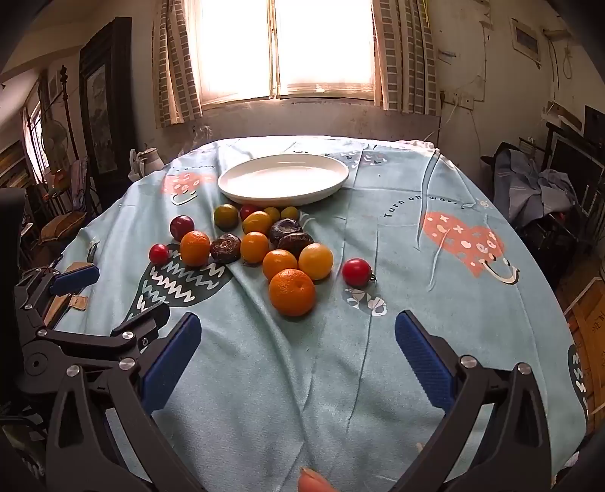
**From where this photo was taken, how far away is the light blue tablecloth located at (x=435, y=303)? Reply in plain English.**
Depth: 7.9 inches.

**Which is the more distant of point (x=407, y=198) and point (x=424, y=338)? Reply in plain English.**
It would be point (x=407, y=198).

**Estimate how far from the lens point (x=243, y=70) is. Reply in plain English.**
40.4 inches.

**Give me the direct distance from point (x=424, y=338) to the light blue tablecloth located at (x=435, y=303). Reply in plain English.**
Roughly 5.8 inches.

